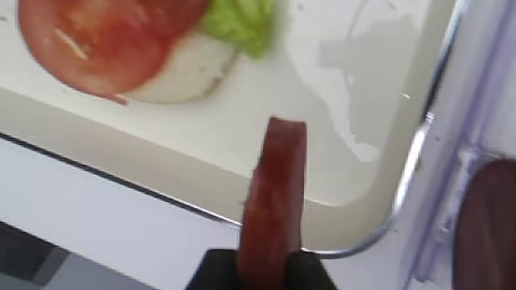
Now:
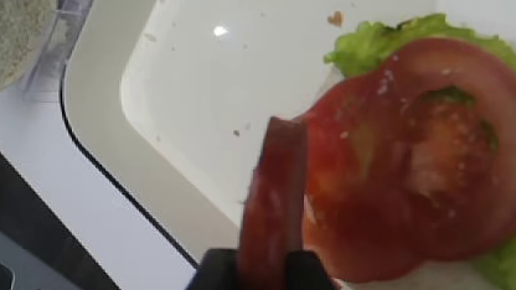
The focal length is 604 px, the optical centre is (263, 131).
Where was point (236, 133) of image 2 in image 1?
[2, 18]
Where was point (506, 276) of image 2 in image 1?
[219, 25]
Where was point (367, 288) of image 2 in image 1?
[145, 91]
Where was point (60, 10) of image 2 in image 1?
out of view
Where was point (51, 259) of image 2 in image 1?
out of view
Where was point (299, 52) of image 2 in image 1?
out of view
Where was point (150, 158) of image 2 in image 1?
out of view
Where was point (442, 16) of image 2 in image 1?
out of view
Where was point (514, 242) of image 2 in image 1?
out of view
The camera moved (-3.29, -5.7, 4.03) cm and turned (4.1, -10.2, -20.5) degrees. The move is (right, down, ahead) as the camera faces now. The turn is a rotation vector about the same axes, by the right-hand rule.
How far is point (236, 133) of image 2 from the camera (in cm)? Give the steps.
Same point in image 1: (2, 18)
Lens distortion: small
With the camera's turn undone = (2, 18) rotated by (-4.1, 10.2, 20.5) degrees = (166, 6)
Shift in y = 6 - 133 = -127 px
Pixels from centre = 6 - 131 = -125 px
Depth = (focal length * move down - pixels from centre * move ahead) / shift = (604 * (-5.7) - (-125) * 4.03) / (-127) = (-3442.8 - (-503.75)) / (-127) = -2939.05 / (-127) = 23.1 cm
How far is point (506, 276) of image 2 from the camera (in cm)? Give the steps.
Same point in image 1: (219, 25)
Lens distortion: small
With the camera's turn undone = (219, 25) rotated by (-4.1, 10.2, 20.5) degrees = (357, 78)
Shift in y = 78 - 276 = -198 px
Pixels from centre = 78 - 131 = -53 px
Depth = (focal length * move down - pixels from centre * move ahead) / shift = (604 * (-5.7) - (-53) * 4.03) / (-198) = (-3442.8 - (-213.59)) / (-198) = -3229.21 / (-198) = 16.3 cm
